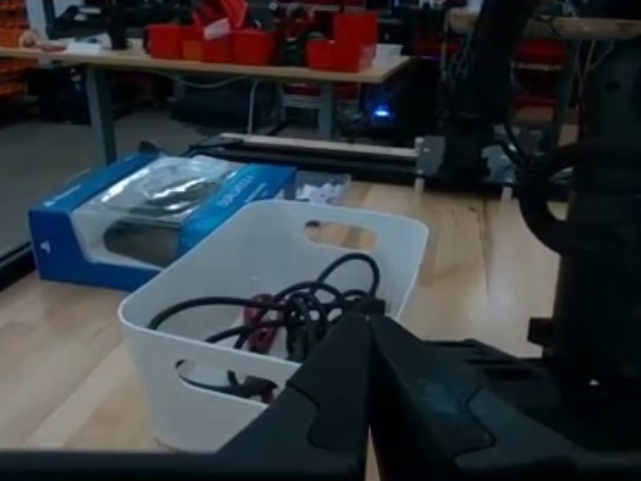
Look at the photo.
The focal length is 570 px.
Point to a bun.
Not visible.
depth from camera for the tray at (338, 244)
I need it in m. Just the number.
0.446
